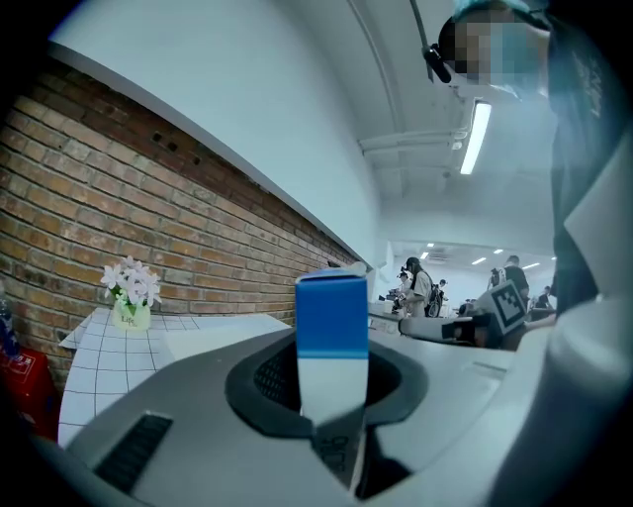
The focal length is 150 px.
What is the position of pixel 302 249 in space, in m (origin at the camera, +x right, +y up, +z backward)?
(-0.128, 0.030, -1.134)

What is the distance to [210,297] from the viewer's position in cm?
57.6

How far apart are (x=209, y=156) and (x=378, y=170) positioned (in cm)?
274.5

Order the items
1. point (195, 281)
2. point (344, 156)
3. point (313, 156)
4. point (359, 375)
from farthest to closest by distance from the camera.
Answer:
1. point (344, 156)
2. point (313, 156)
3. point (195, 281)
4. point (359, 375)

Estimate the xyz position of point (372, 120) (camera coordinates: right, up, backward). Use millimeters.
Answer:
(716, 1782, -1551)

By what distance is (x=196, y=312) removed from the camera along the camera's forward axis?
51.8cm

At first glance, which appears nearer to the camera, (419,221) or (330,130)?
(330,130)

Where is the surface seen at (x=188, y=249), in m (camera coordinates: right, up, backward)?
(-0.526, 0.016, -0.491)

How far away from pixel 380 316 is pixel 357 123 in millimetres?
2514

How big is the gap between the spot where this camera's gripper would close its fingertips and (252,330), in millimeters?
630

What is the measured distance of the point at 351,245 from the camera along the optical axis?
5.464 ft

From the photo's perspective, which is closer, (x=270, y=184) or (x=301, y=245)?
(x=270, y=184)

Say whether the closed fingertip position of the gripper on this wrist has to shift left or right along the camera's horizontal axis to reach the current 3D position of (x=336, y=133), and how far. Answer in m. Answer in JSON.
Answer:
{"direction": "right", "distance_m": 0.158}

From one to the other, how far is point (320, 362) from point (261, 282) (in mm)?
844

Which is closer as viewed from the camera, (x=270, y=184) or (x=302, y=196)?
(x=270, y=184)

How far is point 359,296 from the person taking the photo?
6.5cm

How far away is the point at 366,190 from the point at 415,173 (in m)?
1.336

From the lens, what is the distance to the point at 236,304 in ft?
2.281

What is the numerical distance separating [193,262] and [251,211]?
38.1cm

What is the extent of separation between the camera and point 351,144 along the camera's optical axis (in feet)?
4.864

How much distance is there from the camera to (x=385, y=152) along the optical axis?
1.756 meters

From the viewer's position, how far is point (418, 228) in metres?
2.662

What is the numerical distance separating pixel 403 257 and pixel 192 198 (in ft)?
17.321

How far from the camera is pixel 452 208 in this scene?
236.0 cm

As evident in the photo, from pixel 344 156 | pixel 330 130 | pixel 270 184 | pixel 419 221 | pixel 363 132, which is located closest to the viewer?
pixel 270 184

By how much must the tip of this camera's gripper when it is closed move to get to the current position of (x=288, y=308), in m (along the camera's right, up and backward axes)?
(-0.231, -0.352, -0.932)

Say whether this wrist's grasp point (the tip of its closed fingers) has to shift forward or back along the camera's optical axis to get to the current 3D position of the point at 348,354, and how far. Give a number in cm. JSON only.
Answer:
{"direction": "back", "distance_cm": 4.7}
